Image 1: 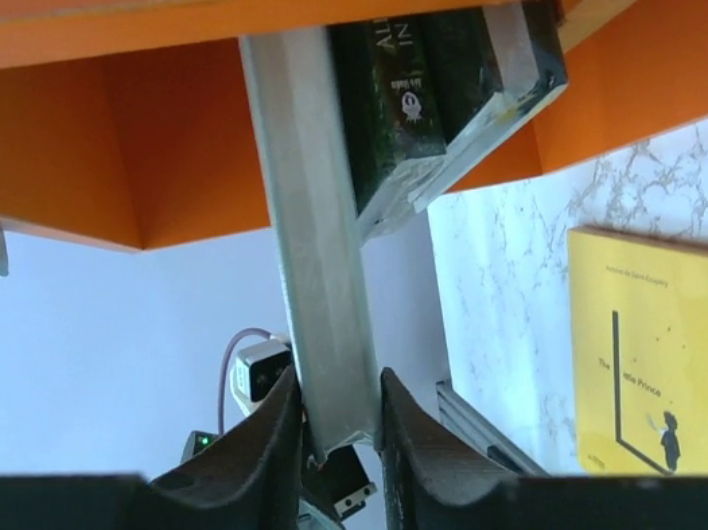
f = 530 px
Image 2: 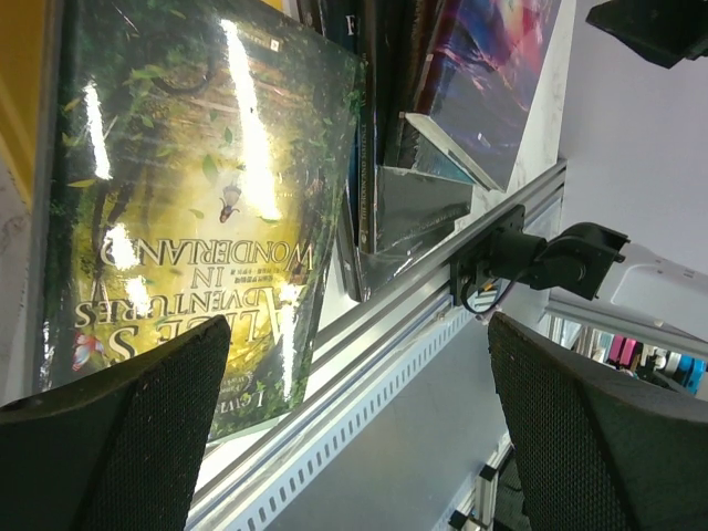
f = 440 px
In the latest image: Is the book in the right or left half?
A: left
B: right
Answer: A: left
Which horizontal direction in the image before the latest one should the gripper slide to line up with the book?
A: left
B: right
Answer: B: right
